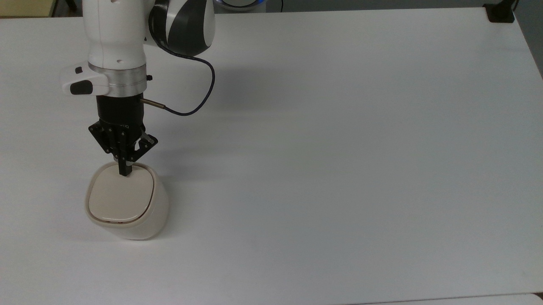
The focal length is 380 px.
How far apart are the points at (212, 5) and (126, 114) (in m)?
0.232
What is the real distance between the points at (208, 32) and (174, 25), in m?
0.056
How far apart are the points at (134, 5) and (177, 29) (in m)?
0.079
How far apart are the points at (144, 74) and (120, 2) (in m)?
0.121
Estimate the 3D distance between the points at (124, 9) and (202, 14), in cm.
12.3
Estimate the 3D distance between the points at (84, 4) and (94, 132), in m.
0.239
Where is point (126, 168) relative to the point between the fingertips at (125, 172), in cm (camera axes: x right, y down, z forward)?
0.7, -0.8, -1.6
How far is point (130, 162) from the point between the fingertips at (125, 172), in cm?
3.4
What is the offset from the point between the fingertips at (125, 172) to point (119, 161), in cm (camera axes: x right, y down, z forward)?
-0.1, -2.3, -2.7
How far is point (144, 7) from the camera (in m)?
0.602
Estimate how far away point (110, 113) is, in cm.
62.1
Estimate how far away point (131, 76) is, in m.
0.590
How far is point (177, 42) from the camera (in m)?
0.621
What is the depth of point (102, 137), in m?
0.691
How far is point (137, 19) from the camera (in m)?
0.556
